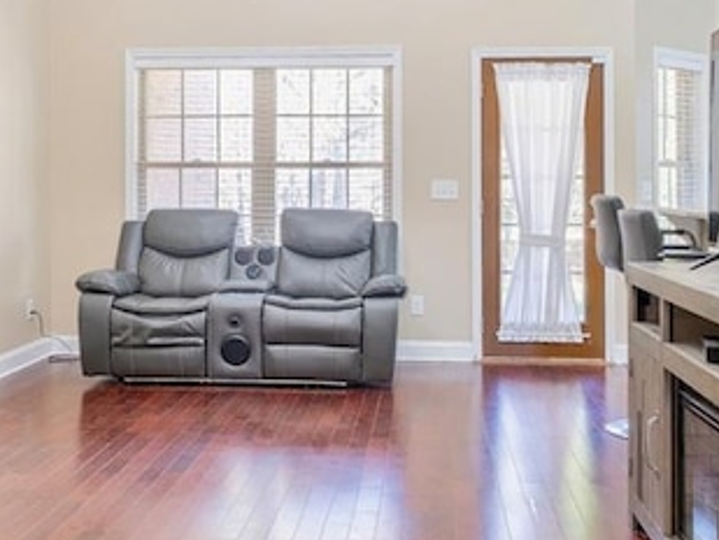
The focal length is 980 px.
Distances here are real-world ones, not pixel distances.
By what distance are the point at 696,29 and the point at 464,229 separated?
2.15 metres

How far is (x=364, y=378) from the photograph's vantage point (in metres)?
5.74

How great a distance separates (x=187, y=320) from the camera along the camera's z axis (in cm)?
568

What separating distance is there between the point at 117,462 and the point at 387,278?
228 centimetres

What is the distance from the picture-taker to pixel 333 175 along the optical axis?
677cm

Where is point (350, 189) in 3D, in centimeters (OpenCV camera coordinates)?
(-7, -56, 677)

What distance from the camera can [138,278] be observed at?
20.1ft

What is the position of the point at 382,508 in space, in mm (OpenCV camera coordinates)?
(75, 842, 3547)

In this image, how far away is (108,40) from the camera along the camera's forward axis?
6696mm

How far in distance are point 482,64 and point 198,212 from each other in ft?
7.06

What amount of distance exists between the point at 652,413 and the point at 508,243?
3.70 m

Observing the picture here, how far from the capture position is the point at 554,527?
341cm

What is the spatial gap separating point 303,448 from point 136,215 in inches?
118

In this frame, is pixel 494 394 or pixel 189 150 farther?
pixel 189 150

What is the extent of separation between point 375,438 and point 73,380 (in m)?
2.23

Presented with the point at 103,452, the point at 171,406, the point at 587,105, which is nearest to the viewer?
the point at 103,452

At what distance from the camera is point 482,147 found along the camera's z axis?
6686 millimetres

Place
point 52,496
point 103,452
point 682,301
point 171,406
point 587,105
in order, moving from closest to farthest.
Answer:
point 682,301 < point 52,496 < point 103,452 < point 171,406 < point 587,105

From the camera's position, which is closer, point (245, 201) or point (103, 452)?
point (103, 452)

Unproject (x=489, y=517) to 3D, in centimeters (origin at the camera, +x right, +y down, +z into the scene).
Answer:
(44, 85, 349)

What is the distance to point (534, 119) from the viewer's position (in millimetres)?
6629

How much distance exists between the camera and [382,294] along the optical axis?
5.73 meters

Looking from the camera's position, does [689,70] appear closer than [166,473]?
No
